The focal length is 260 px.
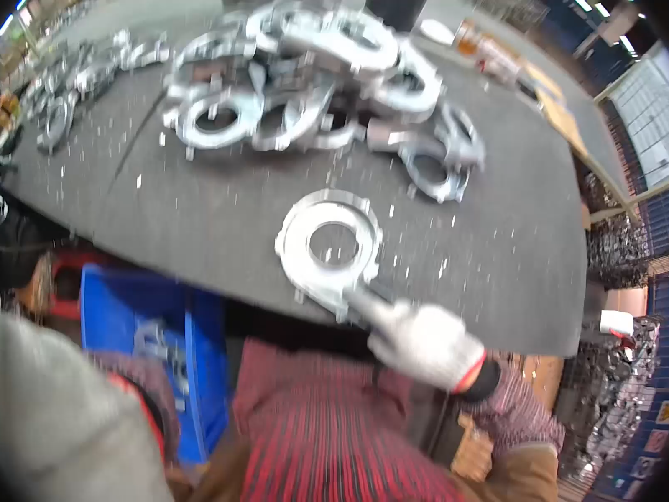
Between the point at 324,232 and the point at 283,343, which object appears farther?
the point at 283,343

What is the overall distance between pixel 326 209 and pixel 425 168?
23.7cm

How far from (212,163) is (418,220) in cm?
37.9

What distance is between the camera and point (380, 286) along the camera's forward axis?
0.390 metres

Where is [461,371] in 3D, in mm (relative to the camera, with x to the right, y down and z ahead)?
(138, 130, 233)

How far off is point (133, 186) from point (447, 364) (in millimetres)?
585

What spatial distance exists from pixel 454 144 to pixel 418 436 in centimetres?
133.4

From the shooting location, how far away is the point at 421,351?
262 millimetres

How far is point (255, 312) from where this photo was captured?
1.838ft

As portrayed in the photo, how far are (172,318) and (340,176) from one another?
731mm

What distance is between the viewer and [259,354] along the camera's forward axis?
1.676ft

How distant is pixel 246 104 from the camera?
1.268 ft

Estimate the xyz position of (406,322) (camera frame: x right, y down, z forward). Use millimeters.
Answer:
(83, 82, 281)

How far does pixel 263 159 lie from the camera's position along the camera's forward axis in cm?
41.6

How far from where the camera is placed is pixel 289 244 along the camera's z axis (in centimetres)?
38.9

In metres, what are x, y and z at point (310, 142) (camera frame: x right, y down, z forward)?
(-0.038, -0.179, 0.396)

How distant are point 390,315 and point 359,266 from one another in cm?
12.0

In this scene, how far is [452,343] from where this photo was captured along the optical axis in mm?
256

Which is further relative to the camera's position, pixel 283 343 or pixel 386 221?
pixel 283 343

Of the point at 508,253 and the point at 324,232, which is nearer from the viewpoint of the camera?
the point at 324,232

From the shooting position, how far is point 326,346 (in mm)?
530
